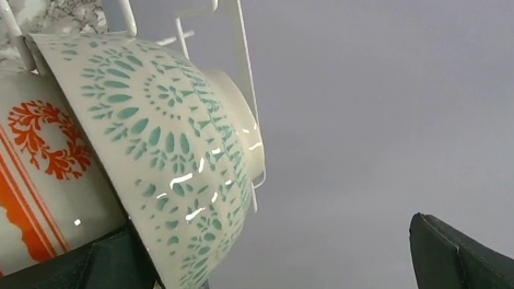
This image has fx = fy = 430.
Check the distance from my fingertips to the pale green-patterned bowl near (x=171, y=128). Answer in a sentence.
Right now, the pale green-patterned bowl is 49 mm from the gripper tips.
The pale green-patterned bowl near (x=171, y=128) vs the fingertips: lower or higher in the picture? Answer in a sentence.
The pale green-patterned bowl near (x=171, y=128) is higher in the picture.
